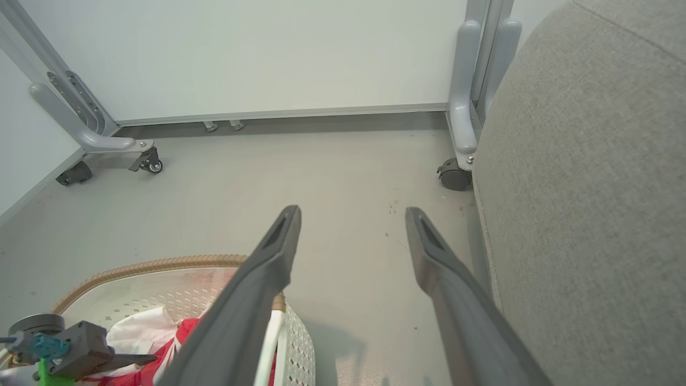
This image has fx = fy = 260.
Between the grey seat near (590, 187) and the floor near (352, 214), the object deeper in the scene is the floor.
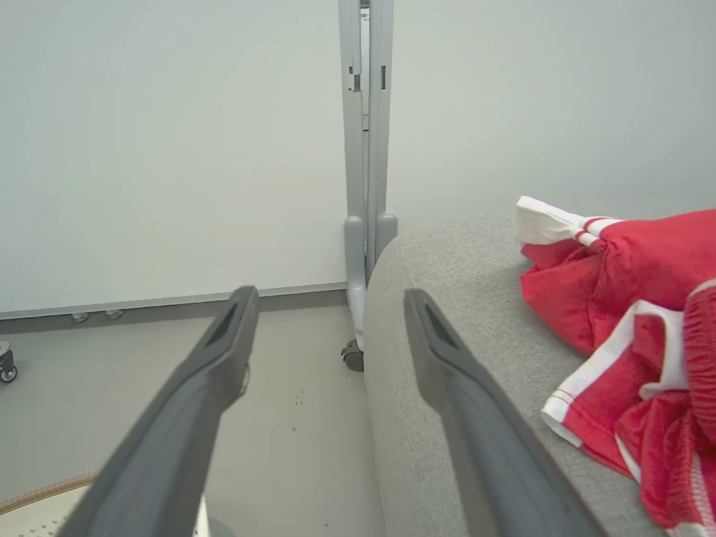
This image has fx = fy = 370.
Between the point at (630, 468) and the point at (342, 309), the object deeper in the scene is the point at (342, 309).
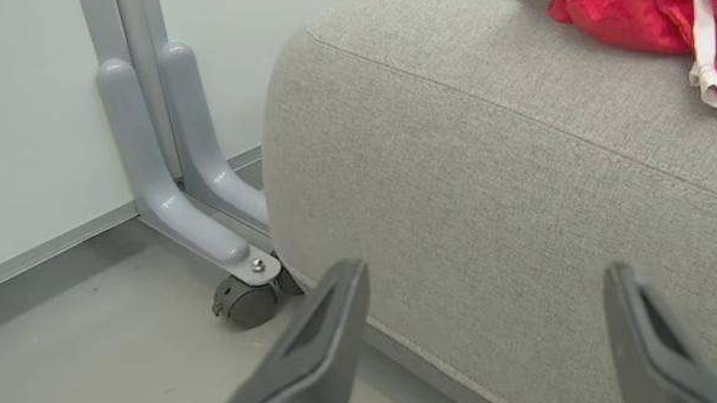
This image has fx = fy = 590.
Between the point at (339, 182) and the point at (36, 370), the object deeper in the scene is the point at (36, 370).
